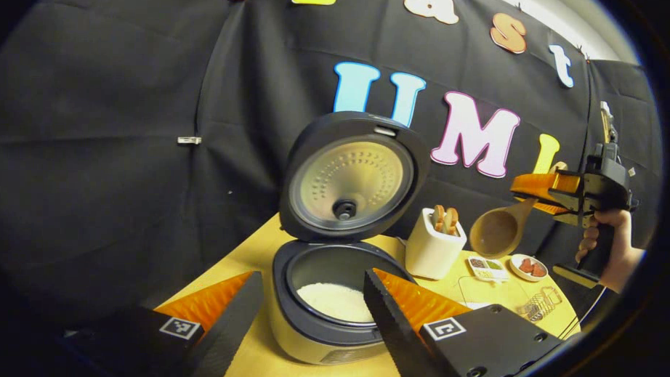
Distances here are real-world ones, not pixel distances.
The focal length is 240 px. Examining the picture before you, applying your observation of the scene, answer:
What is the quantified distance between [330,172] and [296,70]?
617 mm

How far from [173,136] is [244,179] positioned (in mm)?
335

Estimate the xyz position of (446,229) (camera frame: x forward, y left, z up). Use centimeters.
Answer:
(58.4, -31.0, -13.2)

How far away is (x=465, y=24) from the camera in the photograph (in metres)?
0.59

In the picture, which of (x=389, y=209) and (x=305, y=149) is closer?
(x=305, y=149)

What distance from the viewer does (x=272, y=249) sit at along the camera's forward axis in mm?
596

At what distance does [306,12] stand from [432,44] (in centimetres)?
50.2

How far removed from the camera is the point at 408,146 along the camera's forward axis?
0.32 metres

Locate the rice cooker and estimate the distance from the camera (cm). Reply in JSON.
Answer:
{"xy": [310, 331], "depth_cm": 22.0}

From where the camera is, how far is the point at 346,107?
2.492ft

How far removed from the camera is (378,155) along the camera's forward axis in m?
0.33

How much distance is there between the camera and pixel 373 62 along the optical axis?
700mm

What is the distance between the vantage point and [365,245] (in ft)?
1.41

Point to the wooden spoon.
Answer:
(497,233)

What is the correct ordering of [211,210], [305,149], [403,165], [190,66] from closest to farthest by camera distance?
[305,149] < [403,165] < [190,66] < [211,210]

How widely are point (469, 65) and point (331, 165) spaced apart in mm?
775

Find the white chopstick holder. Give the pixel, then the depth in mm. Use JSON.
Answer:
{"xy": [432, 245], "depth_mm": 547}

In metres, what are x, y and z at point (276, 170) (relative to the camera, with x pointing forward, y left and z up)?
(0.844, 0.218, 0.076)

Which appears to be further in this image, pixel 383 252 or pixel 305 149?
pixel 383 252

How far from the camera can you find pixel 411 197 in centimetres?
39.4
